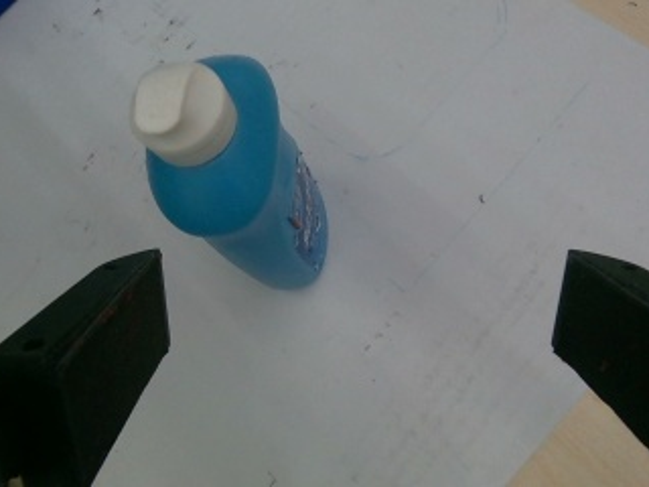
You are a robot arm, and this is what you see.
deeper of the point at column 84, row 96 and the white cap at column 183, row 112 = the point at column 84, row 96
Distance (the white cap at column 183, row 112, the point at column 299, row 455) = 23.6 cm
the point at column 394, row 65 depth estimate = 34.5 cm
range to the point at column 495, row 104 = 32.7 cm
